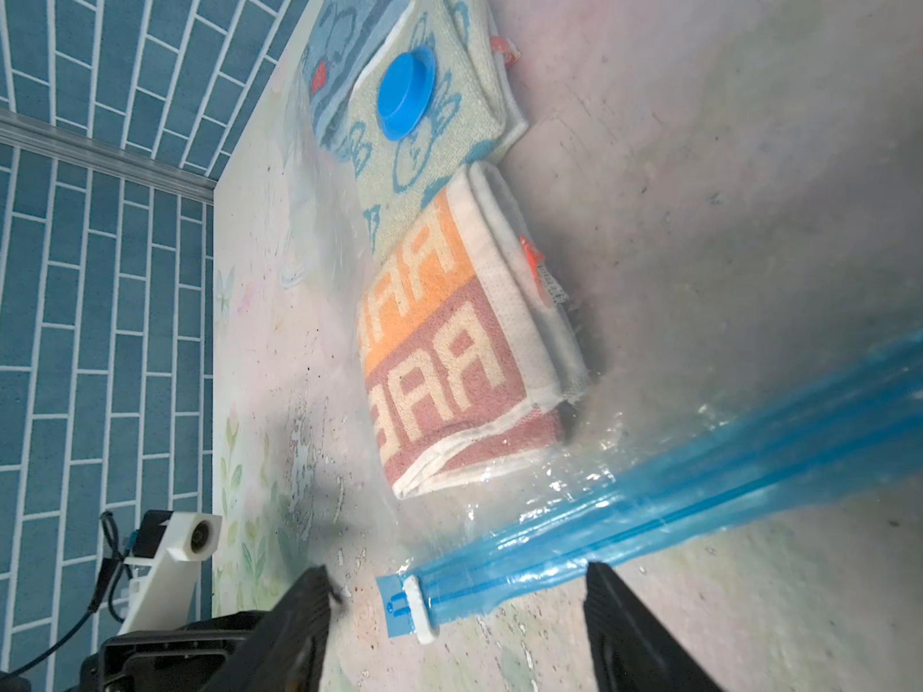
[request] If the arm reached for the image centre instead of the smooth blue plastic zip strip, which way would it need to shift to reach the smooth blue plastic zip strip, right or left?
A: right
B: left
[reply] A: right
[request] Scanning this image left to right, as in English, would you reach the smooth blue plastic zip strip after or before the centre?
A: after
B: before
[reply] A: after
